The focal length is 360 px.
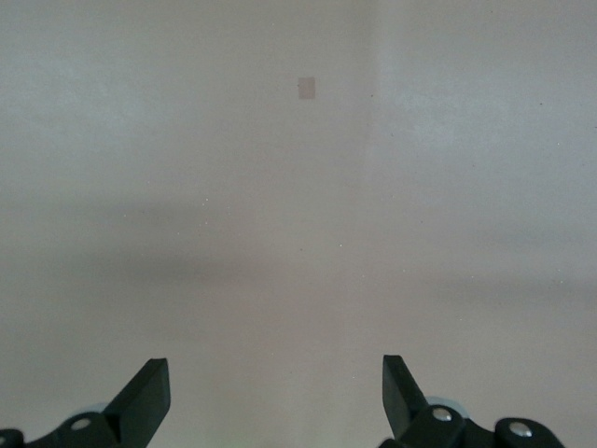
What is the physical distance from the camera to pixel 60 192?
55.6cm

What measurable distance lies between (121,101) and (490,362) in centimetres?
72.4

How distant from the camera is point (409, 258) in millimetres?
576

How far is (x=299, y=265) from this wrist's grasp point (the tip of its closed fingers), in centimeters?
41.4

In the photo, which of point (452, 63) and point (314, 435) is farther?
point (314, 435)

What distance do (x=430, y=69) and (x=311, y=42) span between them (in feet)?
0.581

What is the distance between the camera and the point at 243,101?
0.529m

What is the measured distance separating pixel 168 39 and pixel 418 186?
42.5 centimetres

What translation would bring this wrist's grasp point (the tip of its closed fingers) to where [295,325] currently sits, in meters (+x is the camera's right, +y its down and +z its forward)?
(0.000, 0.098, 0.434)

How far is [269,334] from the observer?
0.602 meters

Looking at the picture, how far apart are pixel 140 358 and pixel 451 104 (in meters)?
0.645

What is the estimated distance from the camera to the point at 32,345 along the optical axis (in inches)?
23.82

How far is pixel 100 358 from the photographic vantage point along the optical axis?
2.002 feet

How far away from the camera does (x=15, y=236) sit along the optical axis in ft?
1.865

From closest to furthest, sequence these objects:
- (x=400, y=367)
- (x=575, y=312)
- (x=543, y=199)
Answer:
(x=400, y=367)
(x=543, y=199)
(x=575, y=312)

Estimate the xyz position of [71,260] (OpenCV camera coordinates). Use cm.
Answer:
(-37.0, 5.3, 57.7)

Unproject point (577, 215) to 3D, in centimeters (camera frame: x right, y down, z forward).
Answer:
(43.5, -2.0, 56.3)

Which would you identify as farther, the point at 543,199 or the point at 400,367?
the point at 543,199

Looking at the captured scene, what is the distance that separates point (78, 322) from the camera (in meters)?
0.597

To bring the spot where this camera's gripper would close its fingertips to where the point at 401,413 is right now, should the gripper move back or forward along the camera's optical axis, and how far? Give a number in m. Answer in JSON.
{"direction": "back", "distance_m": 0.041}

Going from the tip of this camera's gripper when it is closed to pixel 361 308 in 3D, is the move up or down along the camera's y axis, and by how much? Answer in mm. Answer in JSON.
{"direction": "down", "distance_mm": 69}

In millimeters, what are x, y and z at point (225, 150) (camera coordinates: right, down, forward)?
(-114, -116, 544)

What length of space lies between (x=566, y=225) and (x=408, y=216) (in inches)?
9.99

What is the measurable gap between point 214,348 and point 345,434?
28.1cm

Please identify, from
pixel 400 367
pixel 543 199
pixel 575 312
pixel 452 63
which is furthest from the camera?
pixel 575 312

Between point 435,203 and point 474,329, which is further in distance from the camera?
point 474,329

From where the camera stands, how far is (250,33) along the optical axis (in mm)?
512
